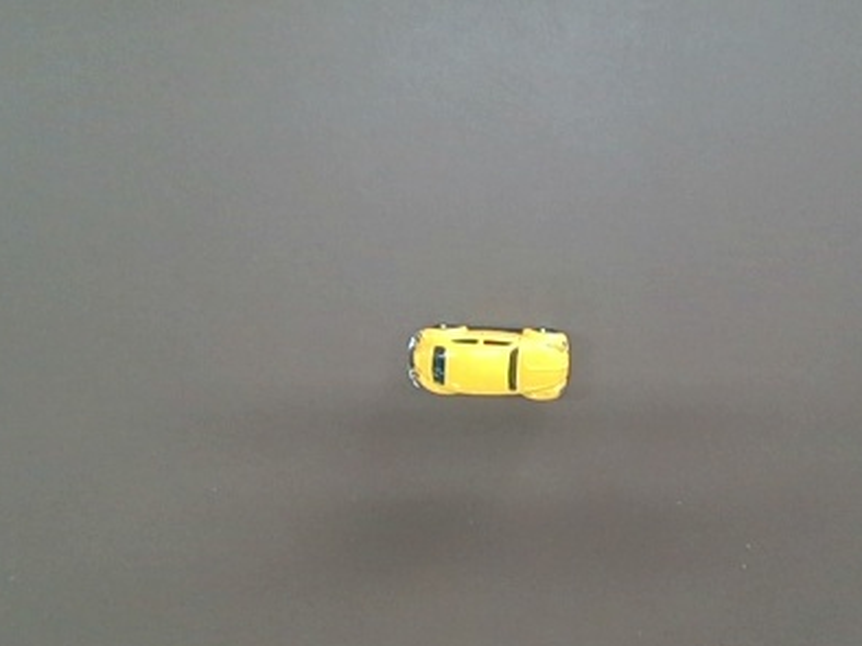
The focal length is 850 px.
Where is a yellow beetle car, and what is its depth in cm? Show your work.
Position in the image: (453, 358)
Opposite edges: (409, 358), (567, 365)
Apparent span = √((567 - 409)² + (365 - 358)²) = 158 px
Actual span ≈ 10.7 cm
Distance from the camera = focal length · actual span / apparent span = 850 · 10.7 / 158 = 57.6 cm
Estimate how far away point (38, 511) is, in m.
0.628
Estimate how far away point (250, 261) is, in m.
0.588
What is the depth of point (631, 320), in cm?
59.0
